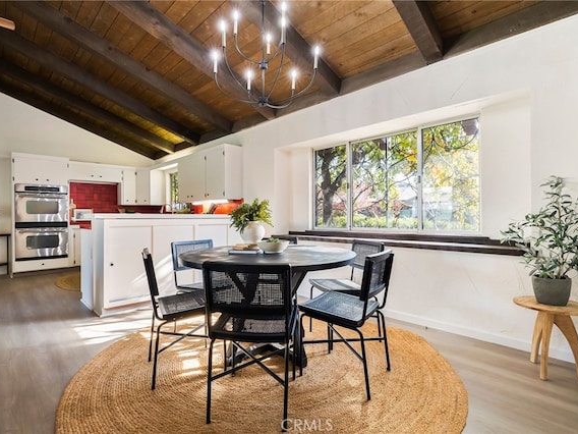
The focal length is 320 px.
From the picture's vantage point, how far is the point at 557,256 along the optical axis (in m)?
2.31

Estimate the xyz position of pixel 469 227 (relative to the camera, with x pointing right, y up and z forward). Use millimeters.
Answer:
(1761, -105, 3144)

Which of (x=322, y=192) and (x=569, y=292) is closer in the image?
(x=569, y=292)

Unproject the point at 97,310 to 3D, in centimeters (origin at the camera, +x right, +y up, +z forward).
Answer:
(-214, -104, 347)

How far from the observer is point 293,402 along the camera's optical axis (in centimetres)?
181

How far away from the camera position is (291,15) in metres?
2.96

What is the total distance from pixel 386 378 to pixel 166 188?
21.5ft

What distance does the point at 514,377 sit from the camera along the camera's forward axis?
2.11 m

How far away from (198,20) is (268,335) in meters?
3.22

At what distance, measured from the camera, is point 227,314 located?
1707 mm

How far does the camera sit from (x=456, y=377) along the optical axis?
2100mm

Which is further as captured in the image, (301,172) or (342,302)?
(301,172)

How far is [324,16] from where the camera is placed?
9.55 feet

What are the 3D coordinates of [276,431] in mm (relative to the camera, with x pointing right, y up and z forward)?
(-65, -1069, 1580)

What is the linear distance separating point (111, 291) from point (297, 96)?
320 cm

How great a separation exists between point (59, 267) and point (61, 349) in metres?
4.36

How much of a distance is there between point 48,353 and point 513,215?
402cm

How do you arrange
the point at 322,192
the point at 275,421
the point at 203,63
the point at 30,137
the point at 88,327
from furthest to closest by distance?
the point at 30,137
the point at 322,192
the point at 203,63
the point at 88,327
the point at 275,421

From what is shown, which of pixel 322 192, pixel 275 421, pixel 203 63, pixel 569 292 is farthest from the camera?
pixel 322 192

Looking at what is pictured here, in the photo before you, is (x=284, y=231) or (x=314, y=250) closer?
(x=314, y=250)

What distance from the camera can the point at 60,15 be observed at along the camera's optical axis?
3522mm

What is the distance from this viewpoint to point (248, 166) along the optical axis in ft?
16.3

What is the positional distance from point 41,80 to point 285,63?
14.9 ft
